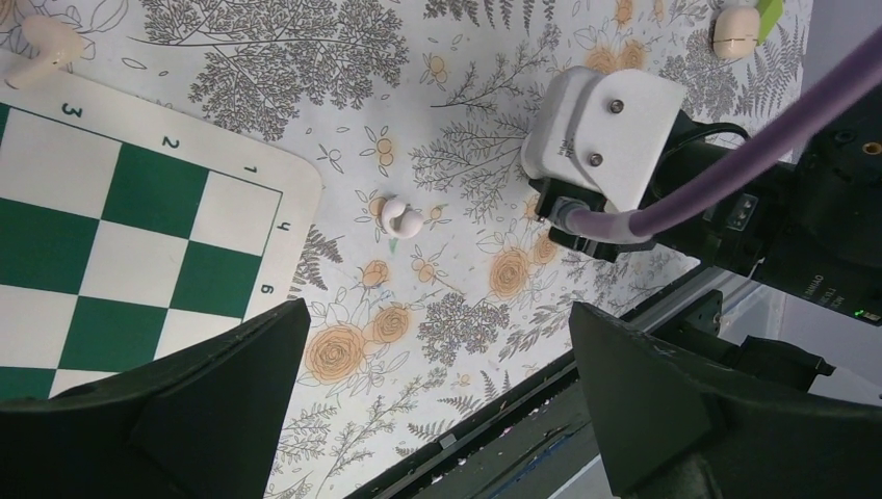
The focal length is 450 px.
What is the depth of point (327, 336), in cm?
28.3
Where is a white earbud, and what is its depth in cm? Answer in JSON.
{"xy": [403, 220], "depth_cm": 28.7}
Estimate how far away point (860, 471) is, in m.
0.050
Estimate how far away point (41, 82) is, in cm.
18.2
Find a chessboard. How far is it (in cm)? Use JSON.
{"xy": [157, 208], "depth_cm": 21.5}
